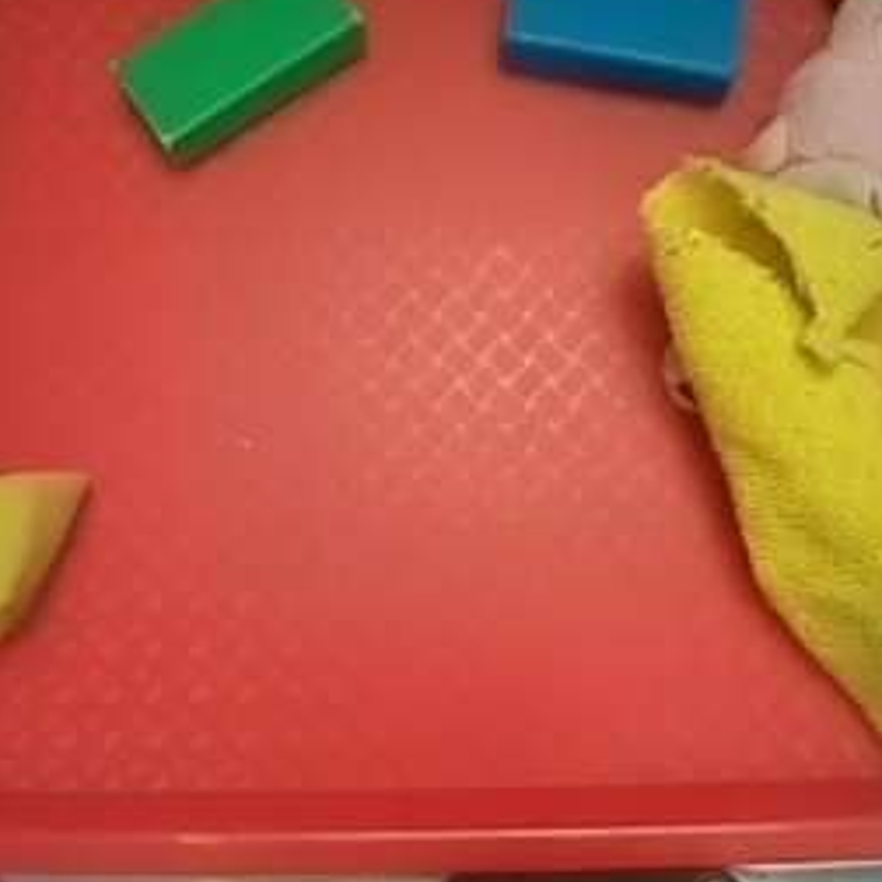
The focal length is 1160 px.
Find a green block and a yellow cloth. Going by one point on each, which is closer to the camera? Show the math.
Green block: pixel (243, 50), depth ~ 29.3 cm
Yellow cloth: pixel (834, 442), depth ~ 25.5 cm
Comparison: 25.5 < 29.3
Answer: yellow cloth
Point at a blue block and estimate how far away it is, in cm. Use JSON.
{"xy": [624, 19], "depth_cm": 29.4}
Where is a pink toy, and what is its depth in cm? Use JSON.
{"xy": [866, 103], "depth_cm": 27.5}
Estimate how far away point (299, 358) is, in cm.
29.7
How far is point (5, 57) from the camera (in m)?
0.302
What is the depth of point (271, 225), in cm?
29.9
